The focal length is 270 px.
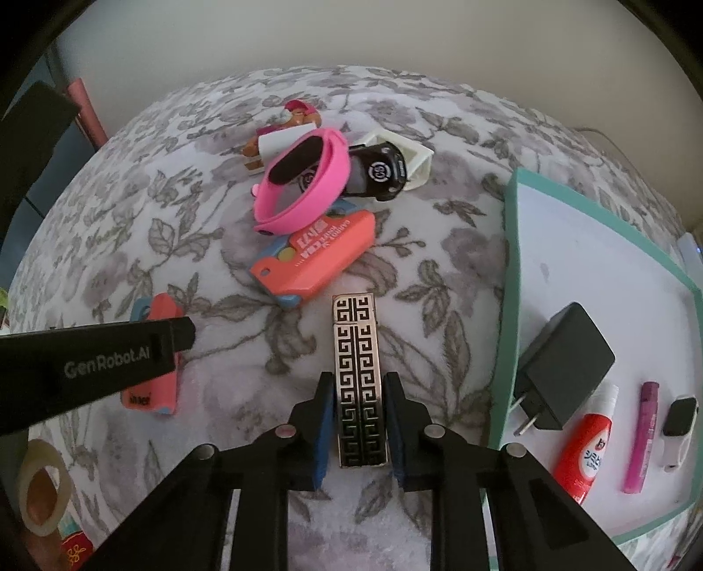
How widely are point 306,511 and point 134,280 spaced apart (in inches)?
7.93

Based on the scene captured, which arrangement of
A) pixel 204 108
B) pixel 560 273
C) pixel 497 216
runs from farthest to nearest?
pixel 204 108
pixel 497 216
pixel 560 273

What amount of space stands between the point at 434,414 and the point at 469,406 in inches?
0.75

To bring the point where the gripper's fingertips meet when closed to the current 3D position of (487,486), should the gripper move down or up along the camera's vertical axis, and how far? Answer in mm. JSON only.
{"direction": "down", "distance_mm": 18}

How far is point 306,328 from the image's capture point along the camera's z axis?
14.0 cm

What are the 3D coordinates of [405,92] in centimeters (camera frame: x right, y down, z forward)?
(6.3, -27.3, 25.6)

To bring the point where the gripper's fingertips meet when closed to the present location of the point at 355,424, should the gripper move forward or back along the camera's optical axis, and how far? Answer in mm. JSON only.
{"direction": "back", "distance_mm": 23}

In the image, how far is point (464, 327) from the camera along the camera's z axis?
5.36 inches

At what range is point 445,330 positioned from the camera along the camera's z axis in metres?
0.136

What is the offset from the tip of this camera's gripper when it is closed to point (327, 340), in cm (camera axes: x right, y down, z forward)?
(-1.5, -2.1, 0.8)

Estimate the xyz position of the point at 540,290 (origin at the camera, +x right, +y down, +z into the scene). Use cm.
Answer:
(11.3, -1.2, 13.9)

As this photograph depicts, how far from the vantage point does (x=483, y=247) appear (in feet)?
0.512

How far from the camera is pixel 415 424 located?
3.34 inches

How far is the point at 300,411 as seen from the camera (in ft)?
0.301

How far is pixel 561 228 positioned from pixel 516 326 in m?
0.123

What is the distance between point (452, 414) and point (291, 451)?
0.267ft

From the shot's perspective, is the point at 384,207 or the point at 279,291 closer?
the point at 279,291

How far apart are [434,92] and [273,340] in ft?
1.172

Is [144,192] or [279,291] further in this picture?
[144,192]

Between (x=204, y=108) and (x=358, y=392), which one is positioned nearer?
(x=358, y=392)

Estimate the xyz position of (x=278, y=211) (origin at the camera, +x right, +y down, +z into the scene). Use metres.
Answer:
(-0.054, -0.069, 0.175)

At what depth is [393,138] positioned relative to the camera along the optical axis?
0.162m

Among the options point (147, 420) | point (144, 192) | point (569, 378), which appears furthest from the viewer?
point (144, 192)

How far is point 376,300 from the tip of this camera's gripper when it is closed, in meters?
0.045

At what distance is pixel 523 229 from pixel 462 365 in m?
0.109

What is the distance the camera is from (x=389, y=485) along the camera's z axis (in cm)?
10.7

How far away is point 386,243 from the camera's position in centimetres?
15.9
